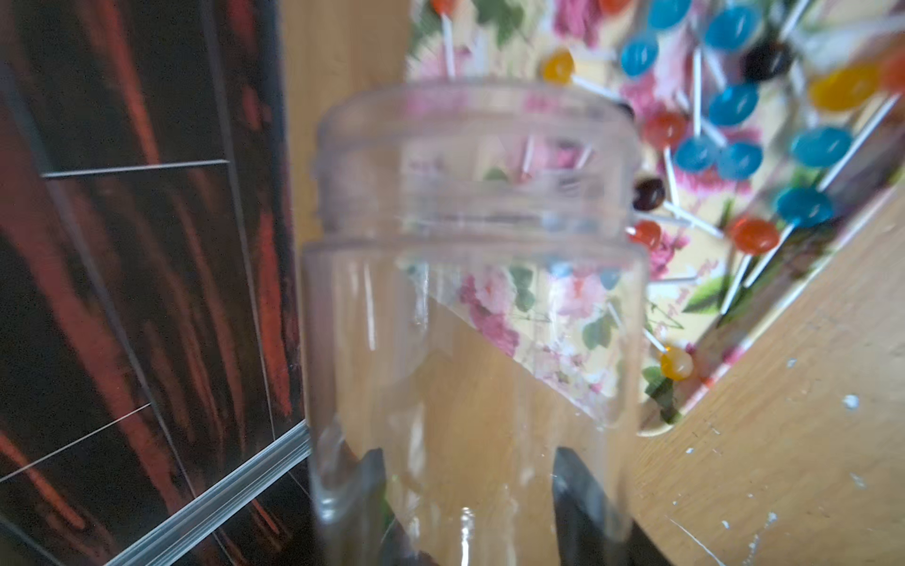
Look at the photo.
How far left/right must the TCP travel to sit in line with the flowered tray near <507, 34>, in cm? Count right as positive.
2.2

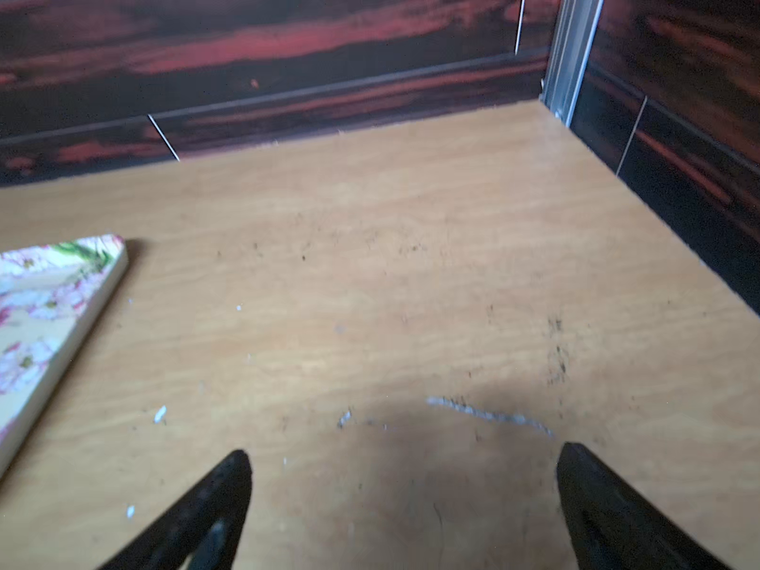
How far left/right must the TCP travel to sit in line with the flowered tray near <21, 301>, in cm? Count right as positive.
-29.6

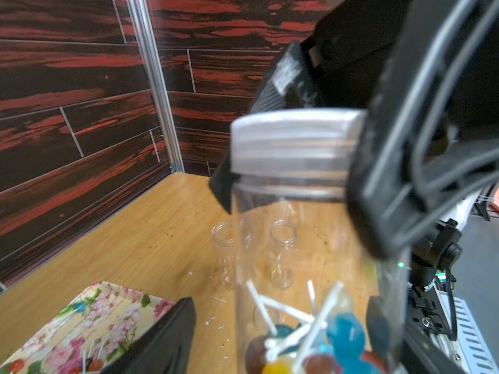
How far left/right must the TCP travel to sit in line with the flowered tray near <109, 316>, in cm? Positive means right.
-28.3

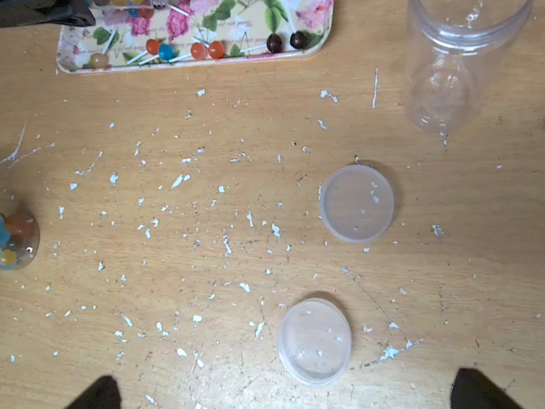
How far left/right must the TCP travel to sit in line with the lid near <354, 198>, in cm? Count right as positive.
5.5

